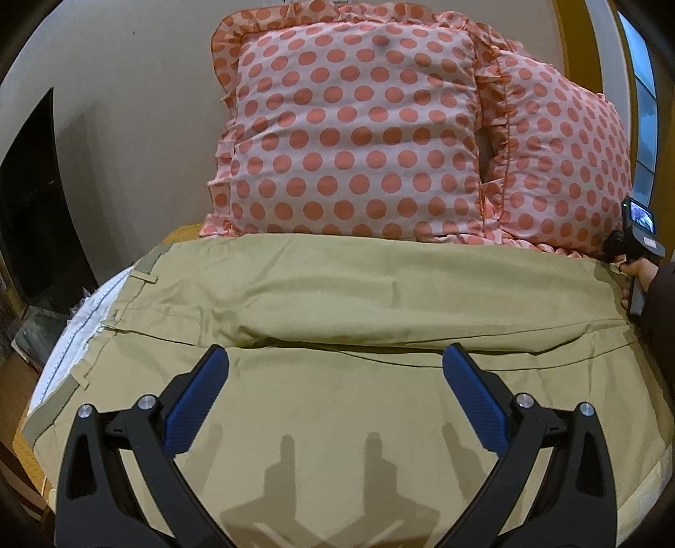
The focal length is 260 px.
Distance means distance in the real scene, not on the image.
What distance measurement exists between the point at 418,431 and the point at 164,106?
0.71m

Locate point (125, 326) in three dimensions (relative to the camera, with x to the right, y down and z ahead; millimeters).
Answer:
(-244, 59, 224)

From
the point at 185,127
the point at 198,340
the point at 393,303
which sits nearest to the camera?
the point at 198,340

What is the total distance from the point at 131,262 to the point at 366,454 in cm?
83.8

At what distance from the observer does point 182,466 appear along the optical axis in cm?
11.9

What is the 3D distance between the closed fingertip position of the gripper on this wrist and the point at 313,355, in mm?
83

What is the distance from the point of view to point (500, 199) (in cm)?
38.1

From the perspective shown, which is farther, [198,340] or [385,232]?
[385,232]

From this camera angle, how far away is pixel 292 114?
12.96 inches

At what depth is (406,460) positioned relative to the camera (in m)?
0.13

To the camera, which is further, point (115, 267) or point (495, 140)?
point (115, 267)

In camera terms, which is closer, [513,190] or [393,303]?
[393,303]

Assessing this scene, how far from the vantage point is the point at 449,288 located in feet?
0.90

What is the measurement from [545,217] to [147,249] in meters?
0.94

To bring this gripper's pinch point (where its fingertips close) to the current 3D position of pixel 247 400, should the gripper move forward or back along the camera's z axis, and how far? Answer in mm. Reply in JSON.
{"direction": "forward", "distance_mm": 40}

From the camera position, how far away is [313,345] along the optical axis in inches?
8.44

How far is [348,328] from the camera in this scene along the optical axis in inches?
8.07

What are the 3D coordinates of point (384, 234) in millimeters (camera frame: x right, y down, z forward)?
(70, -61, 373)

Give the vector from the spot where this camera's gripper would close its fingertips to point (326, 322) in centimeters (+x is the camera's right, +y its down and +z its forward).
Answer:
(-0.7, 0.3, 8.0)

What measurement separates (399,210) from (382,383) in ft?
0.82

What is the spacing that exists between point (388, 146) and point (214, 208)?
340 mm

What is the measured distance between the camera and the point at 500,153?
38.2cm

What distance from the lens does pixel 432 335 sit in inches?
7.88

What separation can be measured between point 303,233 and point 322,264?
0.325 ft

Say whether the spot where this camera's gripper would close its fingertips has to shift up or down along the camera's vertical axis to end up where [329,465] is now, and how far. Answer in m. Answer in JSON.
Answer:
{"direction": "down", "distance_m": 0.084}

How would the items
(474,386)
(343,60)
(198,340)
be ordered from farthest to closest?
(343,60), (198,340), (474,386)

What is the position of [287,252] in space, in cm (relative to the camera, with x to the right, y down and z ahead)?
(-6.3, -3.1, 33.7)
